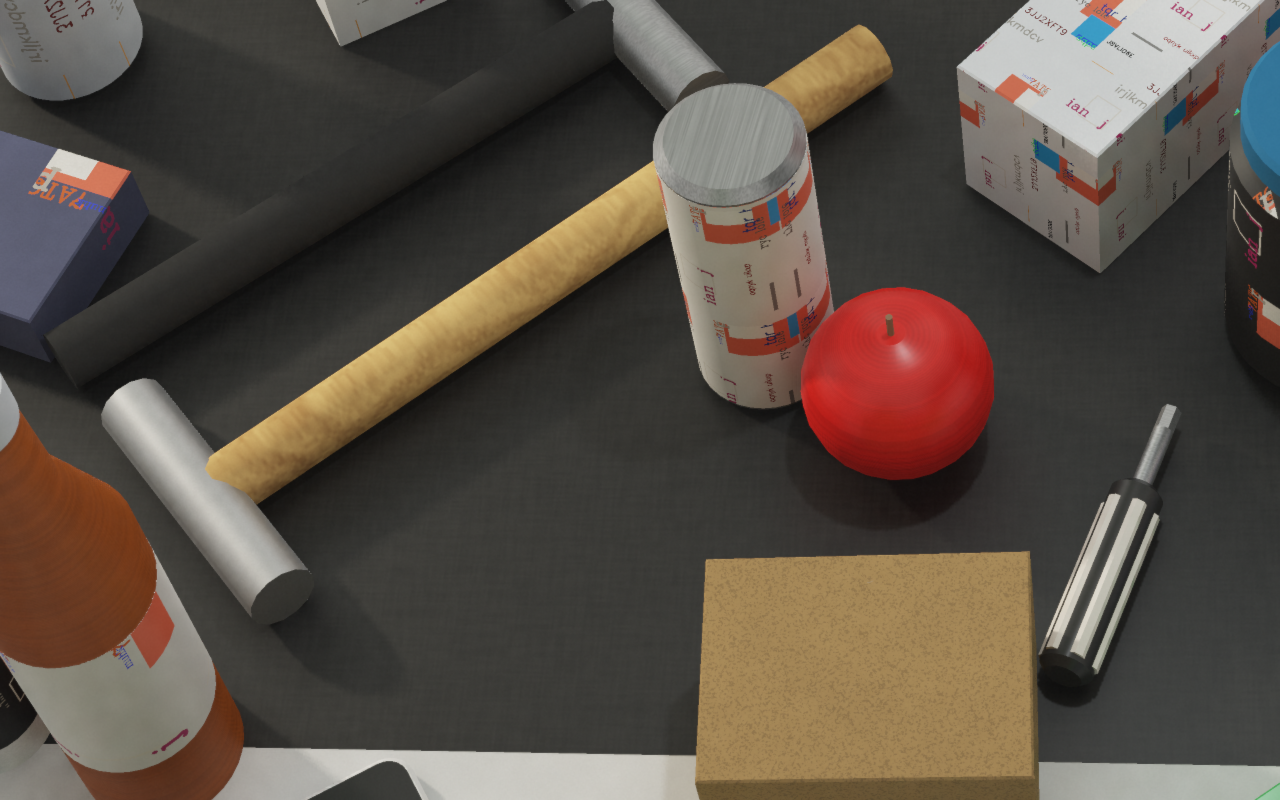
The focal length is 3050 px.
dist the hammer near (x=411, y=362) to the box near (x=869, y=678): 24.3 centimetres
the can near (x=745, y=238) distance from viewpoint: 104.4 centimetres
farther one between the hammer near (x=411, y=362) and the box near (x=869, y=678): The hammer
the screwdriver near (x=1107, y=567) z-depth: 105.7 centimetres
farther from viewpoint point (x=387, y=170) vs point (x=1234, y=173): Point (x=387, y=170)
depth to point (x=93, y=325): 117.1 centimetres
